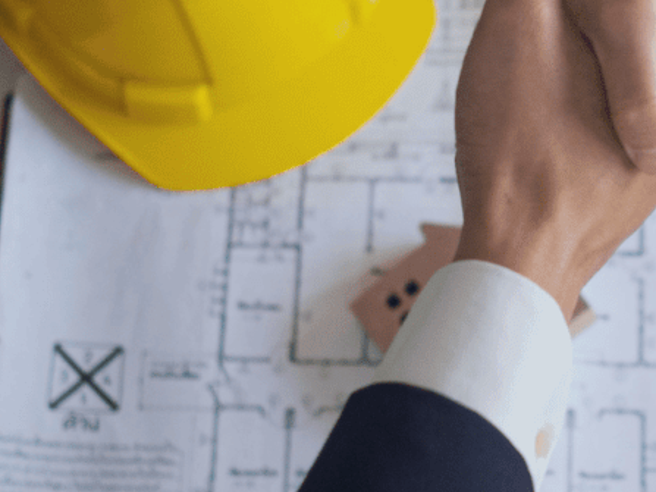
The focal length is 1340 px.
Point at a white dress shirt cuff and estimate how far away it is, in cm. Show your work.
Pixel: (489, 354)
Edge pixels: (427, 282), (558, 431)
Size in the image = sqrt((558 - 427)**2 + (431 - 282)**2) = 198 px
True size ~ 8.1 cm
Depth = focal length * true size / size in the image = 1340 * 8.1 / 198 = 54.8 cm
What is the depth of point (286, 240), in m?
0.827
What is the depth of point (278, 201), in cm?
83.2
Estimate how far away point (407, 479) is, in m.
0.505
